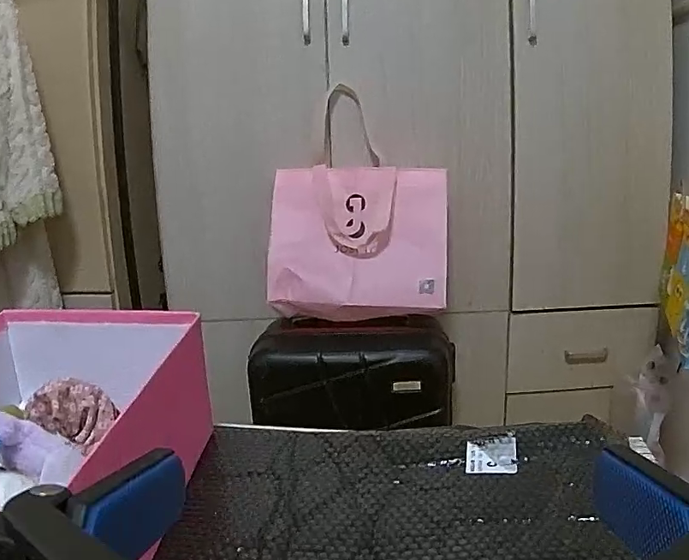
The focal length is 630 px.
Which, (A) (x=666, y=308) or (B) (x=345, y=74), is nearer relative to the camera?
(A) (x=666, y=308)

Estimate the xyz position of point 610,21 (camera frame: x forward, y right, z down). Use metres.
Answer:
(1.115, 0.518, -0.519)

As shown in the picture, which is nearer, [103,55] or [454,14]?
[454,14]

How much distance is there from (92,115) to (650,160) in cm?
118.5

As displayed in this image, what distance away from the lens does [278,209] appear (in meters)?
1.151

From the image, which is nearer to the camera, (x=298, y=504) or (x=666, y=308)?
(x=298, y=504)

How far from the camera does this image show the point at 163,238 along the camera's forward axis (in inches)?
49.14

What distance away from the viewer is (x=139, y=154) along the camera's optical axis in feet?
4.702

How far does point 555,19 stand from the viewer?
111.9 centimetres

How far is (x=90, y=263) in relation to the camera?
139.1 centimetres

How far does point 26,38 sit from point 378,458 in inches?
49.86

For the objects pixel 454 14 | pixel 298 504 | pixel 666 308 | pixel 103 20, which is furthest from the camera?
pixel 103 20

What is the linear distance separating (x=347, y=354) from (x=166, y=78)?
0.634m

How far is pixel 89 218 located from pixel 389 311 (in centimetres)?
72.6

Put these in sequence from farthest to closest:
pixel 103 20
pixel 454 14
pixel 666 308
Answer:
1. pixel 103 20
2. pixel 454 14
3. pixel 666 308

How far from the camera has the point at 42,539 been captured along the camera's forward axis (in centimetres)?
7.5

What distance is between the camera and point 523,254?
4.092 ft

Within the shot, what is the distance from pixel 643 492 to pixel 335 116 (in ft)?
3.730

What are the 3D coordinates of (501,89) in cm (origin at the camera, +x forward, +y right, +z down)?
(116.1, 29.5, -36.7)

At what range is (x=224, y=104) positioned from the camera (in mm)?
1182

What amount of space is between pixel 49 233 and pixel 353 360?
0.804 m

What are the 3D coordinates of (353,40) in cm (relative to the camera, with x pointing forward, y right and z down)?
(114.5, 1.2, -45.0)

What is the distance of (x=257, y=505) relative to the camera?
17.58 inches
